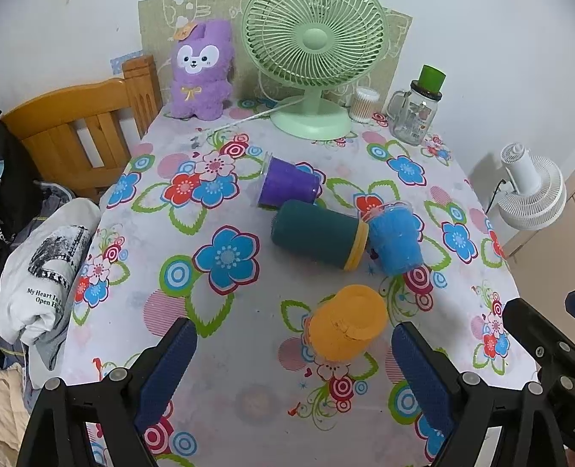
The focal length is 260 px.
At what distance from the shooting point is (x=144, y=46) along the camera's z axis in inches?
16.70

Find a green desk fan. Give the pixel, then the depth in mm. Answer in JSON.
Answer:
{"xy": [313, 54], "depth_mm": 317}

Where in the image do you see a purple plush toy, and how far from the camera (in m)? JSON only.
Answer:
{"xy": [201, 73], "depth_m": 0.429}

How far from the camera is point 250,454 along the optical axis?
19.4 cm

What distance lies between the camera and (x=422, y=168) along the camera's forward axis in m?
0.485

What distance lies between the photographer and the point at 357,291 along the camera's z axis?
22.7cm

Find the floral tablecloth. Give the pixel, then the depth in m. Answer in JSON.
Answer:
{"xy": [226, 334], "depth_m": 0.270}

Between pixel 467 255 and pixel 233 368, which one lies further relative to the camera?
pixel 467 255

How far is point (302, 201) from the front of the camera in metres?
0.344

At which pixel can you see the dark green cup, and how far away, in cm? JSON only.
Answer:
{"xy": [316, 235], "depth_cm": 29.9}

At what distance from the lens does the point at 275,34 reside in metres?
0.298

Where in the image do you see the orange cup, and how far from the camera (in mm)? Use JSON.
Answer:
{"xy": [344, 323], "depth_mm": 209}

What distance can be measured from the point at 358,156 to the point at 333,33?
9.68 inches

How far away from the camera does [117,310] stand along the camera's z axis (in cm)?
26.7

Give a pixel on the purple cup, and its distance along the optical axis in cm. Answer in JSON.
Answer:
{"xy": [288, 183], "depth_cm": 33.5}

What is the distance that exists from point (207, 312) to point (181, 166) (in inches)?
10.51

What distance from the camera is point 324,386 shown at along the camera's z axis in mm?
244

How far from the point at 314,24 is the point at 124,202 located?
15.42 inches

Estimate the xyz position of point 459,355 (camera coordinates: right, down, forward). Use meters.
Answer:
(0.230, 0.161, 0.267)

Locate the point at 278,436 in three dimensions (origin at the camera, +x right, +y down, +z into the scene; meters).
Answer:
(-0.011, 0.207, 0.209)

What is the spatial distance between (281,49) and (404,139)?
1.143ft

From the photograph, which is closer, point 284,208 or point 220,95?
point 284,208
